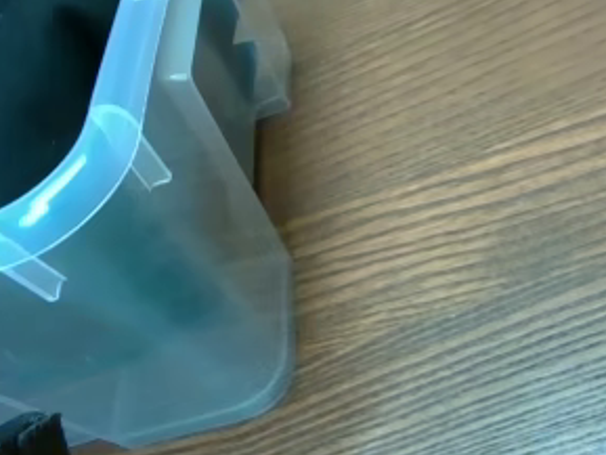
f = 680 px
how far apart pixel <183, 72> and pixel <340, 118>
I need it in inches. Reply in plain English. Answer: About 5.7 inches.
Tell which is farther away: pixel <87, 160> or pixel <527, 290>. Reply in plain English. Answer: Pixel <527, 290> is the farther one.
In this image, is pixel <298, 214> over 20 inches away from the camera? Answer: No.
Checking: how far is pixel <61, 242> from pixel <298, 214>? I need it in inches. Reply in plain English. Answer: Just about 6.6 inches.
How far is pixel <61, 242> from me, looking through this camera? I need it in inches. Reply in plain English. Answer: It's about 6.3 inches away.
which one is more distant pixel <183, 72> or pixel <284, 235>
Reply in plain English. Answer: Pixel <284, 235>, I'd say.
